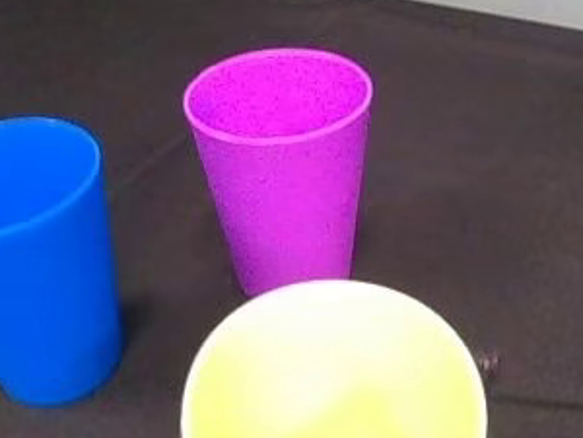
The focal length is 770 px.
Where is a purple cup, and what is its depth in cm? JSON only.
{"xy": [280, 113], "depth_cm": 29.8}
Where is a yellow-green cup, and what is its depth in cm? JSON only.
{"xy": [337, 396], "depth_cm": 17.6}
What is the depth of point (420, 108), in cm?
40.3
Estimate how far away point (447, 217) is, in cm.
32.9
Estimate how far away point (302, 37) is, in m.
0.48
